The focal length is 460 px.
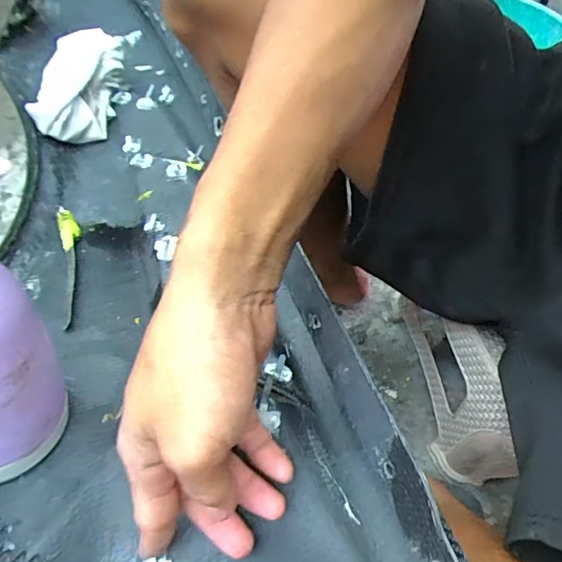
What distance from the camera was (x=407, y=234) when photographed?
1.371 feet

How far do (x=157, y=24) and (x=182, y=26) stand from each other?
30.7cm

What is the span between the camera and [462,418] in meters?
0.491

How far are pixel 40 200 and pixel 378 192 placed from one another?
32.9cm

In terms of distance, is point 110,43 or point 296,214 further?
point 110,43

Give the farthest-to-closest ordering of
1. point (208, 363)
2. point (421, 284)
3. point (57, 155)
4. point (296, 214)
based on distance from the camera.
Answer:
point (57, 155) > point (421, 284) > point (296, 214) > point (208, 363)

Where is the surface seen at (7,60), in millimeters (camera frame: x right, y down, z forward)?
(-351, -283, 592)

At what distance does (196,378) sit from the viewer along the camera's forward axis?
0.190 m

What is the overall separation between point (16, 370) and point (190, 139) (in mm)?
336

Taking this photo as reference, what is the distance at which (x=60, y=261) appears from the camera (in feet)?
1.366

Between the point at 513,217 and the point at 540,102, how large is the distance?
88mm

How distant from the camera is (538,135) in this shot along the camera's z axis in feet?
1.157

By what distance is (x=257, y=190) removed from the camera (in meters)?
0.218

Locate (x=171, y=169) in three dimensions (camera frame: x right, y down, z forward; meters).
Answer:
(-0.109, -0.111, 0.459)

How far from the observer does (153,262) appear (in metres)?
0.399

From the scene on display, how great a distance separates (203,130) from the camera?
0.483 meters

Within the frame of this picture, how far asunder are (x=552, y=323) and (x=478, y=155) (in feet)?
0.456

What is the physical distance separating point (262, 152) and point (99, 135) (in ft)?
1.319

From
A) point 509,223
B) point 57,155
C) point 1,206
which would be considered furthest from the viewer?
point 1,206

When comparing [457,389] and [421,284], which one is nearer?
[421,284]

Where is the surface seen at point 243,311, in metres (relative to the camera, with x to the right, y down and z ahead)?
(-0.017, 0.014, 0.211)

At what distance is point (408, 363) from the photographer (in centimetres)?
63.0

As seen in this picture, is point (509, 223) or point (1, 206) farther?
point (1, 206)
